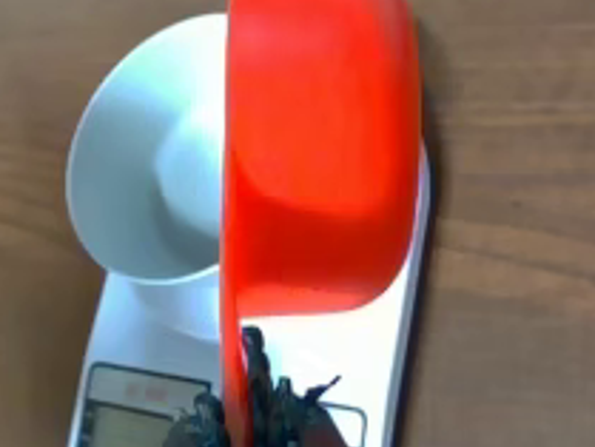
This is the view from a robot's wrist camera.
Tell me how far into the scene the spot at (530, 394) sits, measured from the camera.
Around 36.5 cm
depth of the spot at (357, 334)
Around 37.9 cm
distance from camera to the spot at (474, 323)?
Around 38.3 cm
